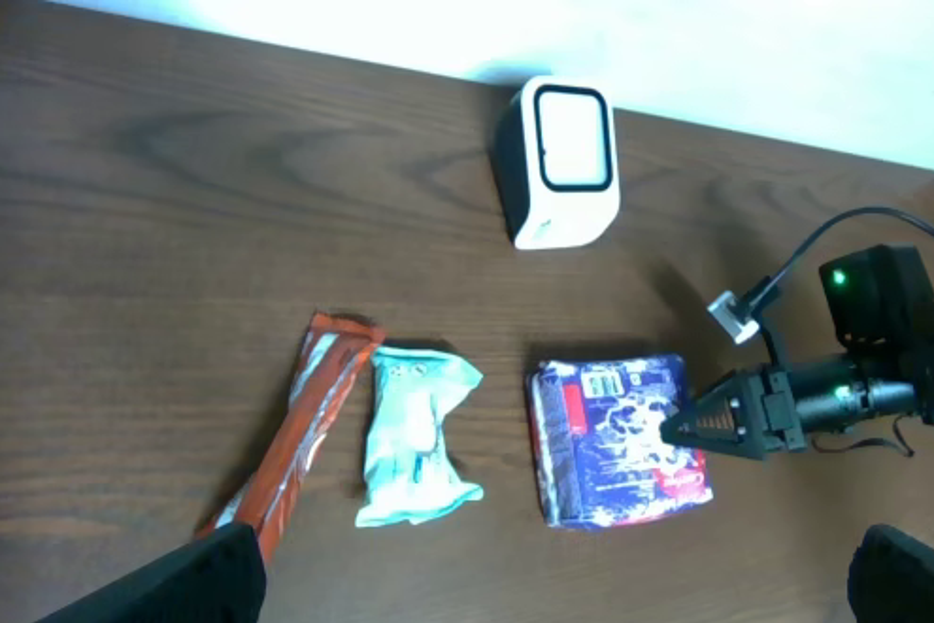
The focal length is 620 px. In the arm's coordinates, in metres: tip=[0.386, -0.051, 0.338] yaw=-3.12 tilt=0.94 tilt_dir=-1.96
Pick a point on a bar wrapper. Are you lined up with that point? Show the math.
Bar wrapper: at (344, 340)
Going straight down, the gripper lands at: (282, 574)
Error right in the picture ≈ 0.013 m
Error up in the picture ≈ 0.149 m
Picture right, in the arm's axes = (cos(yaw), sin(yaw)) = (cos(-3.12), sin(-3.12)) = (-1.000, -0.022)
Picture up, in the arm's axes = (-sin(yaw), cos(yaw)) = (0.022, -1.000)
Move = error right × picture right + error up × picture up = 0.013 × (-1.000, -0.022) + 0.149 × (0.022, -1.000) = (-0.010, -0.149) m
New position = tip + move = (0.386, -0.051) + (-0.010, -0.149) = (0.376, -0.200) m
Length of the move = √((-0.010)² + (-0.149)²) = 0.149 m
Lined up (within 0.02 m)? 0.149 ≥ 0.02, so no
